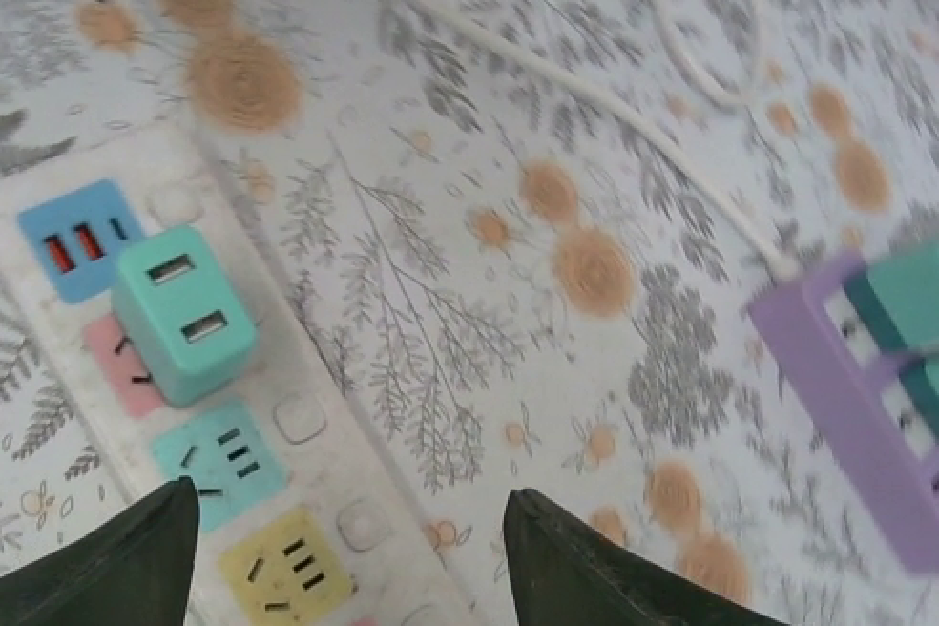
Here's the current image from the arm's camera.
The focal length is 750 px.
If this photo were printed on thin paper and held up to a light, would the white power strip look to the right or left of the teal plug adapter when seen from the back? left
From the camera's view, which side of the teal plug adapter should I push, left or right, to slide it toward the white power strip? left
